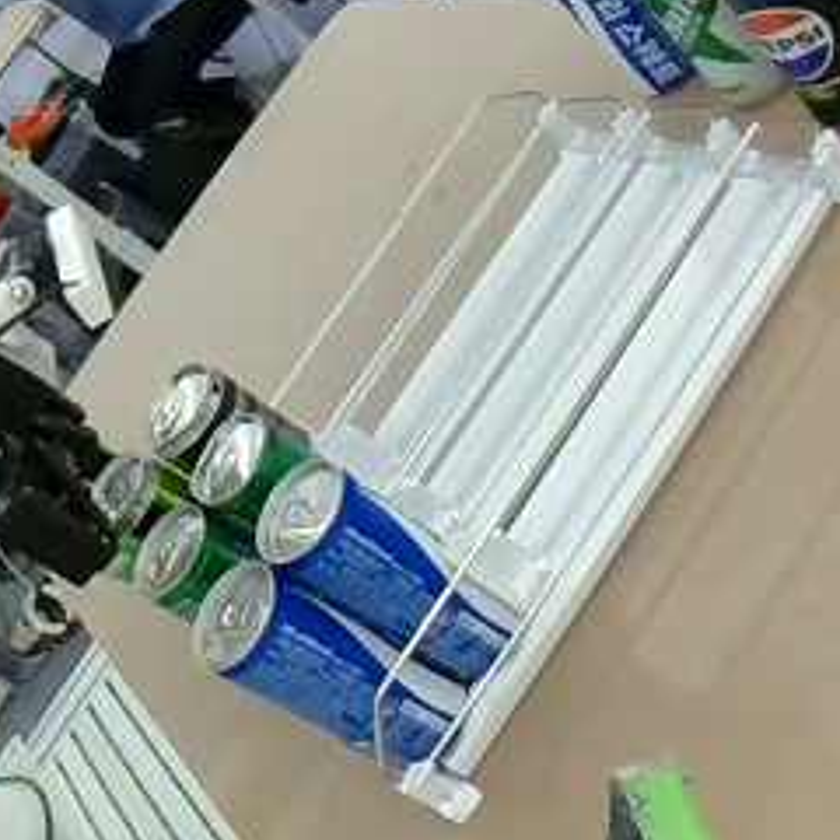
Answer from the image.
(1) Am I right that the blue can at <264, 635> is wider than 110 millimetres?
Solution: No.
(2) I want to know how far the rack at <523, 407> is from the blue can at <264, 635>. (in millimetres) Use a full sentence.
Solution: The direct distance between the rack at <523, 407> and the blue can at <264, 635> works out to 235 millimetres.
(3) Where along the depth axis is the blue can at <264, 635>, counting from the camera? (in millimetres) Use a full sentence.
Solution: Along the camera's viewing axis, the blue can at <264, 635> is 529 millimetres out.
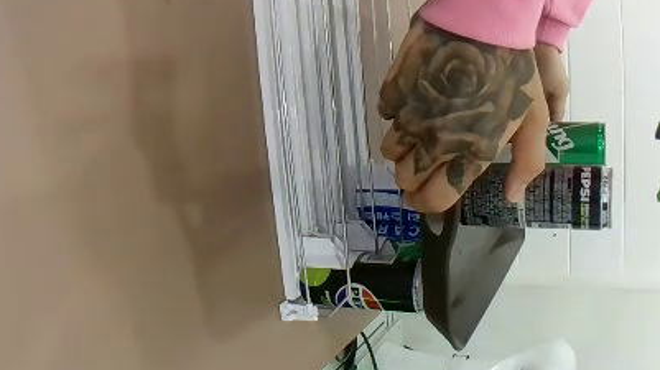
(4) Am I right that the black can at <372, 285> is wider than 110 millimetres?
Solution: No.
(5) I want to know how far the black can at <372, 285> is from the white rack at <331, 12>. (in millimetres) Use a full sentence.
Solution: The direct distance between the black can at <372, 285> and the white rack at <331, 12> works out to 323 millimetres.
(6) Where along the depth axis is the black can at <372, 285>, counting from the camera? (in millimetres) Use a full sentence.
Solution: Along the camera's viewing axis, the black can at <372, 285> is 569 millimetres out.
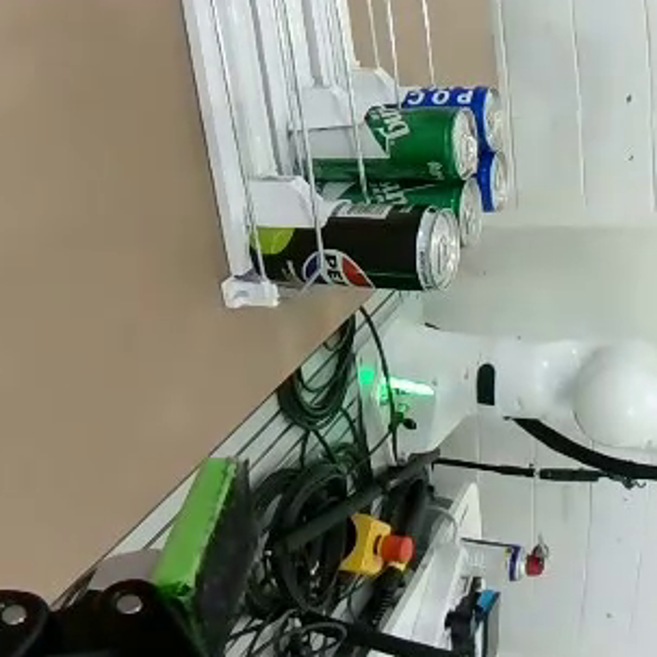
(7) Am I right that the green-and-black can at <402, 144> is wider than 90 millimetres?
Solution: No.
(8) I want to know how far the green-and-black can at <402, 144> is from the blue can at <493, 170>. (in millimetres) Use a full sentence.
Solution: The direct distance between the green-and-black can at <402, 144> and the blue can at <493, 170> works out to 106 millimetres.
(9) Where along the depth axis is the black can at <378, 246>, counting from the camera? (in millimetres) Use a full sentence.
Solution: Along the camera's viewing axis, the black can at <378, 246> is 488 millimetres out.
